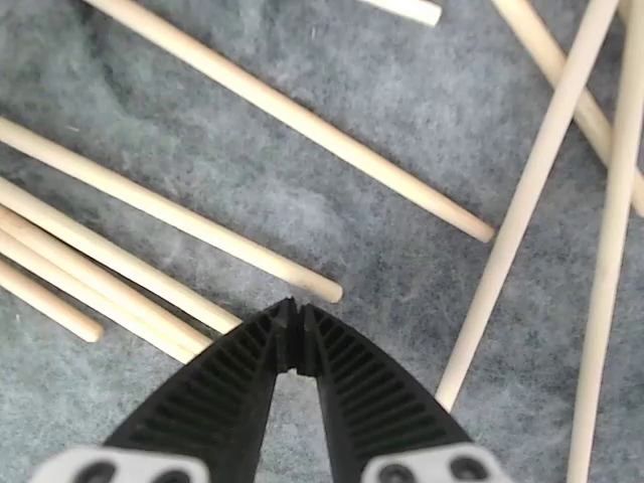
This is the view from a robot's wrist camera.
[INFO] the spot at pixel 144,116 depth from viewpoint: 13 centimeters.
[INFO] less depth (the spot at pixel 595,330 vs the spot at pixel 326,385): The spot at pixel 326,385.
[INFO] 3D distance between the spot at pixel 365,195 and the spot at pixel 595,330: 8 centimeters.
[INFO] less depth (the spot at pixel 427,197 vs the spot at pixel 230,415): The spot at pixel 230,415.
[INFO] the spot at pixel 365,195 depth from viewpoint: 13 centimeters.
